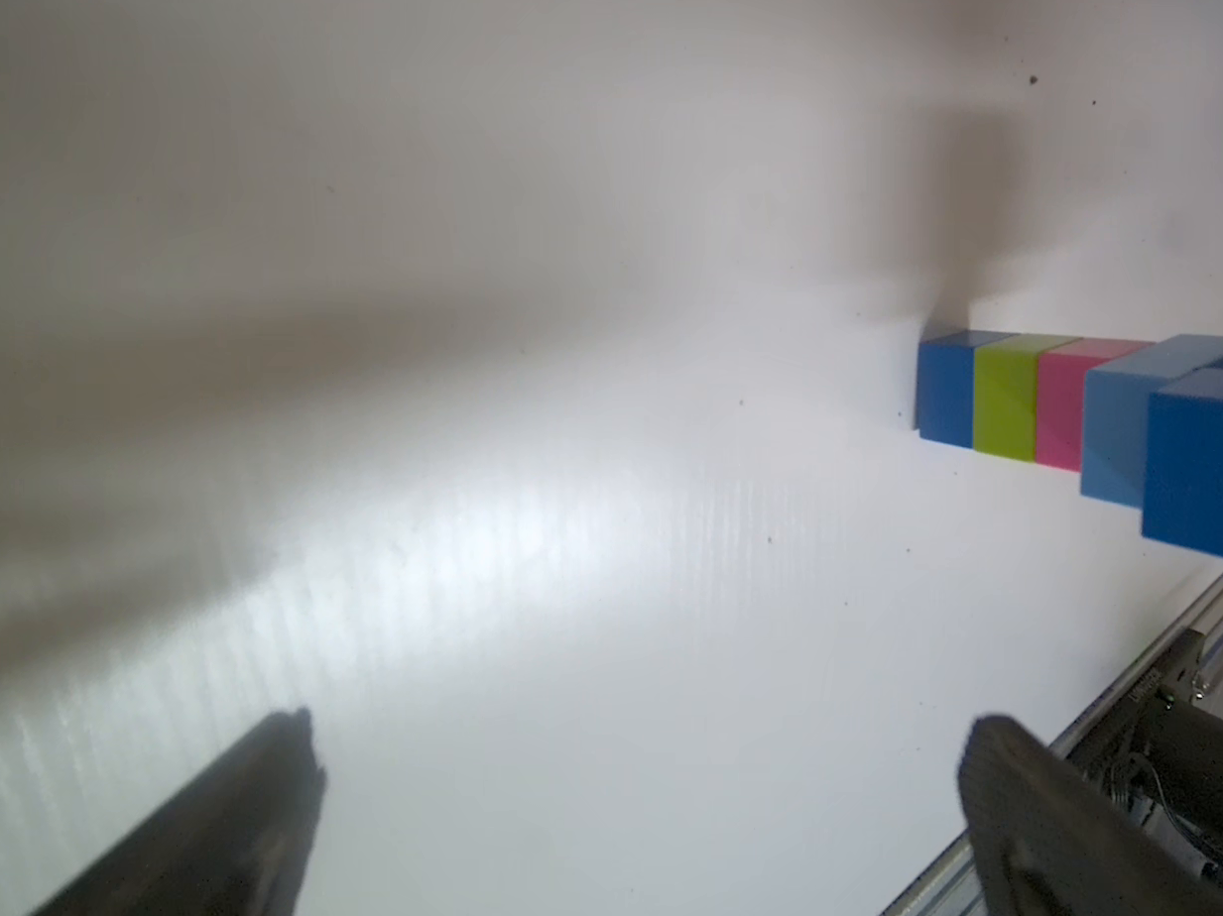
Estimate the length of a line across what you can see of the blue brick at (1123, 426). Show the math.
Real size ≈ 5.3 cm
Edge pixels: (1080, 485), (1191, 335)
Size in the image = √((1191 − 1080)² + (485 − 335)²) = 187 px
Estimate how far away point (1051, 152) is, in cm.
24.8
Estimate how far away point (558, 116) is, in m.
0.133
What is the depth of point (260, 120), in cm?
10.5
